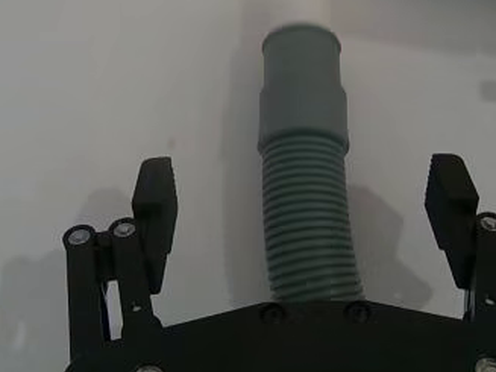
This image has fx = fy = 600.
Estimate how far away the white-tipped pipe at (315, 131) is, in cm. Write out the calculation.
Physical span ≈ 2.4 cm
Endpoints: (260, 136), (346, 129)
Span in the image = sqrt((346 - 260)^2 + (136 - 129)^2) = 86 px
Distance from the camera = focal length * physical span / span in the image = 600 * 2.4 / 86 = 16.7 cm
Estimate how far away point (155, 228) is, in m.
0.15
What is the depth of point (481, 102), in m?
0.21
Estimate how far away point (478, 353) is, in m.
0.09
